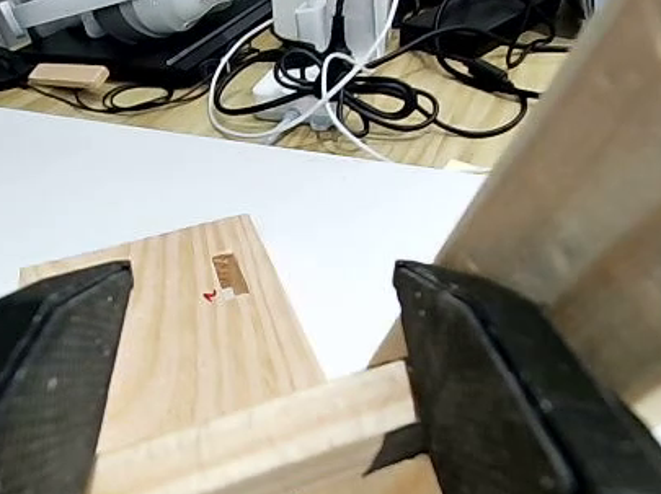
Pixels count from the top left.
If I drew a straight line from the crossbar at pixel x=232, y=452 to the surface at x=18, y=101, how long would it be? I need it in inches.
Around 22.6 in, point to point.
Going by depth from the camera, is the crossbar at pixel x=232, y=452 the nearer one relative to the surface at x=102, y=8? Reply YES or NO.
YES.
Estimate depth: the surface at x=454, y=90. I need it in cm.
48.9 cm or so.
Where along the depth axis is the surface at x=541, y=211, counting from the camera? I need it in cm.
The camera is 8.2 cm from the surface at x=541, y=211.
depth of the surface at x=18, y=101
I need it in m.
The camera is 0.510 m from the surface at x=18, y=101.
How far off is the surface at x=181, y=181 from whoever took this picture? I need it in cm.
Estimated at 37.0 cm.
